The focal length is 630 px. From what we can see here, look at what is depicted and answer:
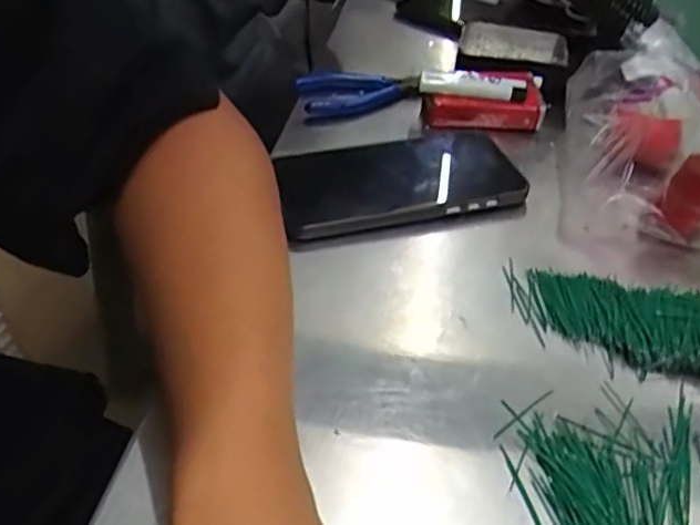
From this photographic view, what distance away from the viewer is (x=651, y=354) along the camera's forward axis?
31.9 centimetres

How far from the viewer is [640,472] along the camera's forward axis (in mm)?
277

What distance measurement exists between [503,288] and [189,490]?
22.6 cm

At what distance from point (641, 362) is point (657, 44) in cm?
29.0

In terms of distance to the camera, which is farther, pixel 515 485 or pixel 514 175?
pixel 514 175

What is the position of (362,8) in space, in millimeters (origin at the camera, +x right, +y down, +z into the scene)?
(14, -281, 696)

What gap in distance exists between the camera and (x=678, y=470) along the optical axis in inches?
10.98

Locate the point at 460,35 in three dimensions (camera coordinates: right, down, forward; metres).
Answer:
(0.103, -0.213, 0.587)

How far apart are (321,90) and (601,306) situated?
0.966 feet

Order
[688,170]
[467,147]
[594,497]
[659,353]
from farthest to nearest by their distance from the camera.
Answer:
[467,147] → [688,170] → [659,353] → [594,497]

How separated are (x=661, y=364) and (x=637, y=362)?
12 millimetres

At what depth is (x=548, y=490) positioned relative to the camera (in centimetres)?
26.8

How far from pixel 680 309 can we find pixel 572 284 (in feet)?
0.188

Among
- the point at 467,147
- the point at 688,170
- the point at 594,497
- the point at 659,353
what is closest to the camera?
the point at 594,497

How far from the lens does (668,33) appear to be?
46.8cm

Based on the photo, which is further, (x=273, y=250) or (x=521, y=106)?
(x=521, y=106)

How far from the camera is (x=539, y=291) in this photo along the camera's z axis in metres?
0.357

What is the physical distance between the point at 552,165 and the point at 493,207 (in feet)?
0.240

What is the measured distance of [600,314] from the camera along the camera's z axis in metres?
0.342

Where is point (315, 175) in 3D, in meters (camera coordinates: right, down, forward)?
(-0.023, -0.058, 0.417)

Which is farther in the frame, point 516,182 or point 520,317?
point 516,182

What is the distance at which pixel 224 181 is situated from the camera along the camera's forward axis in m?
0.309

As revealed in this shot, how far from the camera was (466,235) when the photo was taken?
0.394 meters
